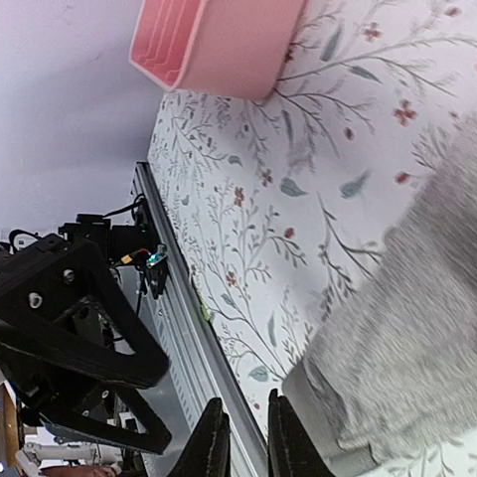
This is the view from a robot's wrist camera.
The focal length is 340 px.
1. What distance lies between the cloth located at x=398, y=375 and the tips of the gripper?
3.1in
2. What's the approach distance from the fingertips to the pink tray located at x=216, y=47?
7.4in
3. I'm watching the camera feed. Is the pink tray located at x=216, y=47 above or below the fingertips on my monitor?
above
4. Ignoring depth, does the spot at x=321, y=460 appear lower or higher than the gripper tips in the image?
lower
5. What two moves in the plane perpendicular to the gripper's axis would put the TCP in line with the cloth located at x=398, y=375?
2.7in right, 1.0in down
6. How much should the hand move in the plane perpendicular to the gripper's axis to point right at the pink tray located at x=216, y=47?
0.8in left, 4.6in up
